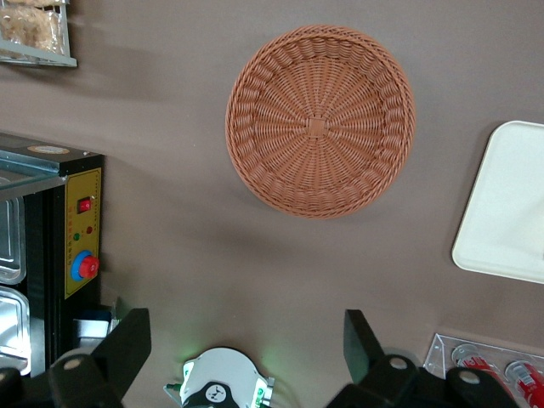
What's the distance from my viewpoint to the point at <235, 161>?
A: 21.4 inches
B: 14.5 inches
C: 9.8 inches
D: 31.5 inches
A
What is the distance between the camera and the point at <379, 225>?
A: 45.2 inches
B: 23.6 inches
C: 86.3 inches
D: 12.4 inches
B
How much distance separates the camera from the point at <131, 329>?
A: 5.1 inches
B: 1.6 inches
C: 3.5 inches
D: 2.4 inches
A
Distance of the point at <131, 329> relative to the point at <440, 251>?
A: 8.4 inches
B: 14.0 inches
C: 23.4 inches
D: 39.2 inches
C
